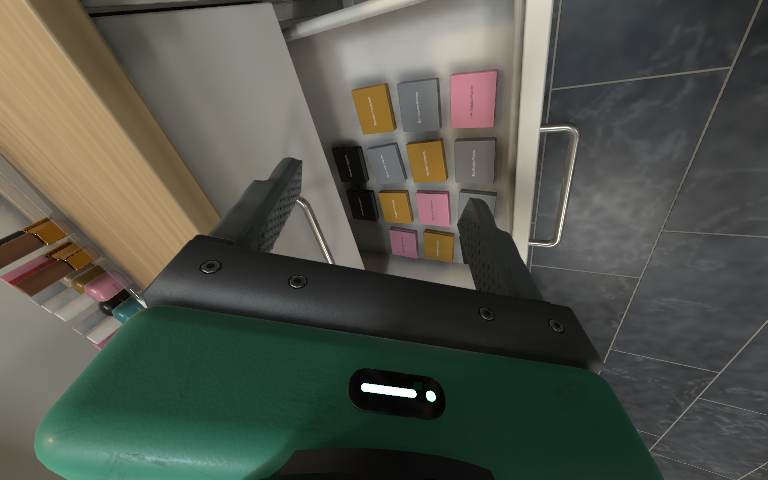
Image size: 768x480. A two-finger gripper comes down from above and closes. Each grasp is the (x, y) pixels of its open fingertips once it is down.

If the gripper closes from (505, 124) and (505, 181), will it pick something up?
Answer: No

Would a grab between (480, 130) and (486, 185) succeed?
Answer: Yes

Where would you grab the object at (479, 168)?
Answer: [[450, 159], [504, 159]]

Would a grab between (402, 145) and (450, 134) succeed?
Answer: Yes

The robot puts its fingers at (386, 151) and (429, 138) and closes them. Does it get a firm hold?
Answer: No

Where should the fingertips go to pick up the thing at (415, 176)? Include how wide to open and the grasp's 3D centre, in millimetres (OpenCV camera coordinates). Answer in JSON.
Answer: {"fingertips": [[421, 134], [423, 183]], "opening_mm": 86, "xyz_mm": [65, -135, 487]}

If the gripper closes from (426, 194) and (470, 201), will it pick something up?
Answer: No

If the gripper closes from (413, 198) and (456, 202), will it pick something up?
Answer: Yes

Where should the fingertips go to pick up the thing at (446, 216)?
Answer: [[415, 204], [455, 208]]

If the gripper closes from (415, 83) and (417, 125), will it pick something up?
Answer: No

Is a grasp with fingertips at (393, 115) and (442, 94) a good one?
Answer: No

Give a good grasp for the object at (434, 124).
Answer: [[416, 133], [429, 71]]

